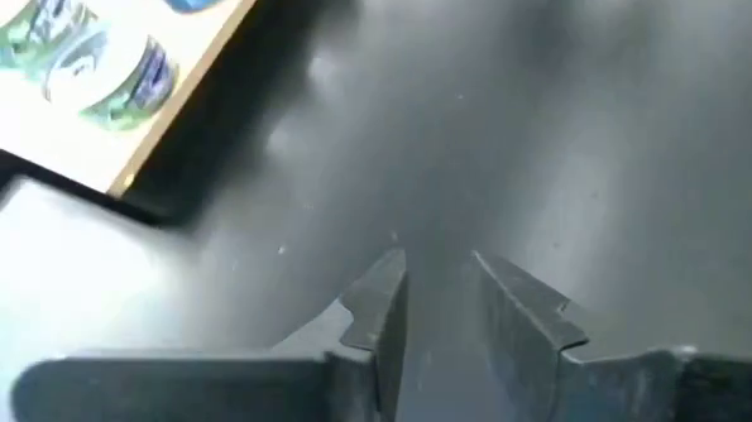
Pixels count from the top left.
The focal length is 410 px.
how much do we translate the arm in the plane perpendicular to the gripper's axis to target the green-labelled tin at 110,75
Left by 20.8 cm and up by 4.1 cm.

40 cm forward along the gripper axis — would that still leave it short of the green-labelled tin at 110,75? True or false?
False.

